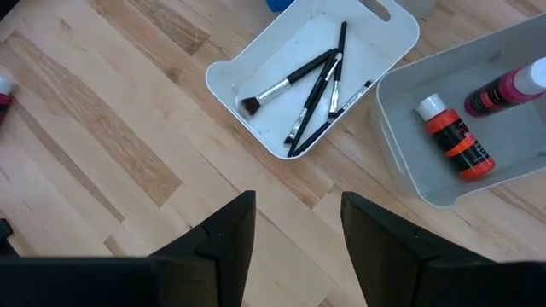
| fingertips to the white tray seen at (230,85) along approach axis (cm) | 25.7 |
| the grey tray seen at (401,170) offset from the gripper tips along pointing direction (cm) | 16.1 |
| the white tray seen at (230,85) lateral offset from the fingertips (cm; use signs: + is right) | -6.4 |
| EE-frame vertical error the white tray seen at (230,85) (cm; use signs: + is up) | +1.6 |
